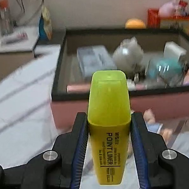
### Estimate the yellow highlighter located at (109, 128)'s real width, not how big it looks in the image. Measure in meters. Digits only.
0.023

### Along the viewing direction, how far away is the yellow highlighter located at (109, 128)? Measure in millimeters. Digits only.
106

